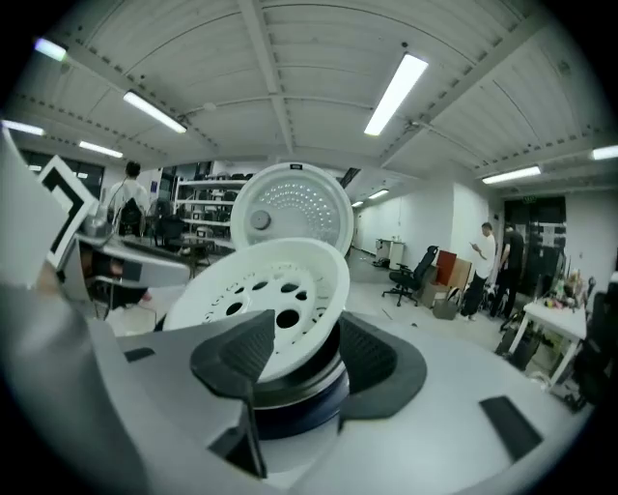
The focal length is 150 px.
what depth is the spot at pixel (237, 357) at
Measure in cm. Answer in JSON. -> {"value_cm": 6.1}
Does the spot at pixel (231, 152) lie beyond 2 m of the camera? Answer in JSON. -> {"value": true}
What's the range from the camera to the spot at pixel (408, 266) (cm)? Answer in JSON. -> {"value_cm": 311.7}
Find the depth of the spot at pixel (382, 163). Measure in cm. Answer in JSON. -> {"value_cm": 262.3}
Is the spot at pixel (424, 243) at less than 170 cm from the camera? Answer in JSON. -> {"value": false}
